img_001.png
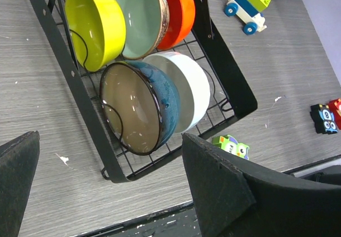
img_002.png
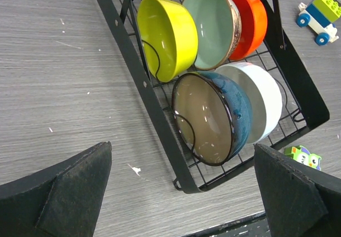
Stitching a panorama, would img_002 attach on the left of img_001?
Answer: Yes.
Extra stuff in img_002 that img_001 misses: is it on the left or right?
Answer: Left.
